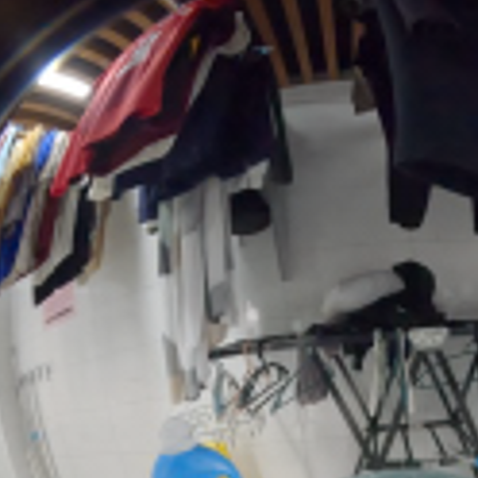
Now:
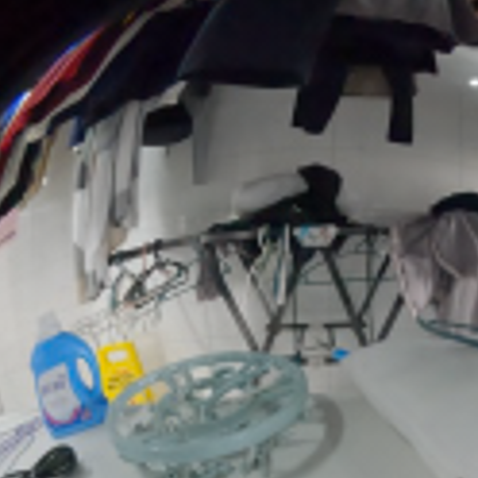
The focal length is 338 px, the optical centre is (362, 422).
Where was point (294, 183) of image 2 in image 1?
[390, 281]
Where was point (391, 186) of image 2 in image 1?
[471, 278]
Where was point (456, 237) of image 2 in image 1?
out of view
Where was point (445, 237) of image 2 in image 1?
out of view
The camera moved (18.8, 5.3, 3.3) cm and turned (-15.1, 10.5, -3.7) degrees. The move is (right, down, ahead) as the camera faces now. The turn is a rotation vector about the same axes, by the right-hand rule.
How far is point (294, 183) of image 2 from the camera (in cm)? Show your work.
In image 1: (390, 281)
Lens distortion: too large to triangulate
Estimated depth ≈ 98.0 cm
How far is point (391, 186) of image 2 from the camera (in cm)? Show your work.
In image 1: (471, 278)
Lens distortion: too large to triangulate
Estimated depth ≈ 126.6 cm
